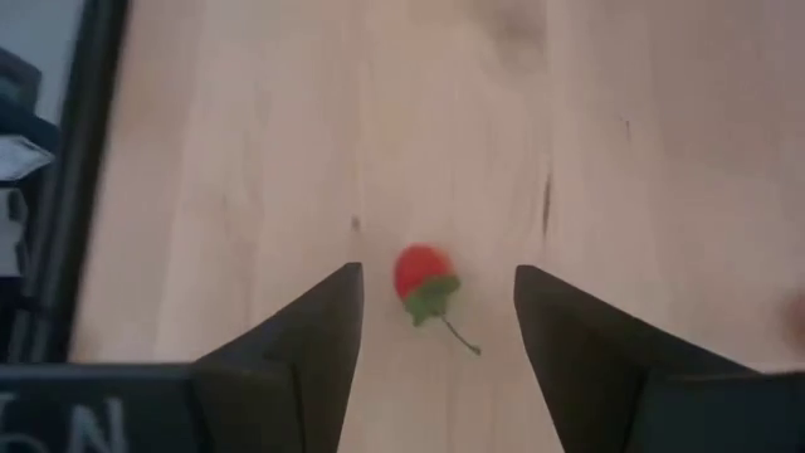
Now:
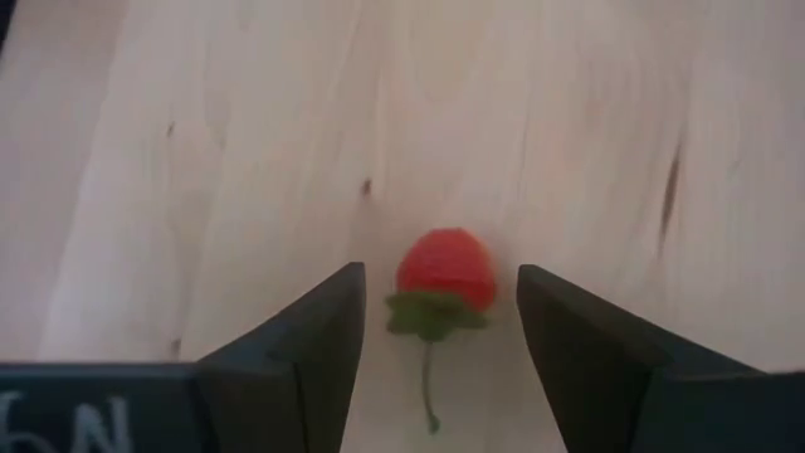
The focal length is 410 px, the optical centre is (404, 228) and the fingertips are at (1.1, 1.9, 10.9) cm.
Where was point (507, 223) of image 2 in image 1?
[449, 236]
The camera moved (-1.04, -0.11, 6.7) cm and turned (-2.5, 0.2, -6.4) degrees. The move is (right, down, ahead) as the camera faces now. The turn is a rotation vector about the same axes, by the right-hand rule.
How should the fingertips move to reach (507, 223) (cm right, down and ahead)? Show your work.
In image 1: (449, 236)
Lens distortion: small
Corrected for the turn = (449, 236) rotated by (2.5, -0.2, 6.4) degrees = (447, 223)
Disparity in x = 447 − 507 = -60 px
Pixels from centre = 447 − 404 = 43 px
Depth = (focal length × move right − pixels from centre × move ahead) / disparity = (410 × (-1.04) − 43 × 6.7) / (-60) = (-426.4 − 288.1) / (-60) = -714.5 / (-60) = 11.9 cm
Right of the camera = (x − centre x) × depth / focal length = (507 − 404) × 11.9 / 410 = 3.0 cm
Down from the camera = (y − centre y) × depth / focal length = (223 − 228) × 11.9 / 410 = -0.1 cm
From the fingertips = (right, down, depth) − fingertips = (3.0, -0.1, 11.9) − (1.1, 1.9, 10.9) = (1.9, -2.0, 1.0) cm
Would closing now pinch that exact spot? no
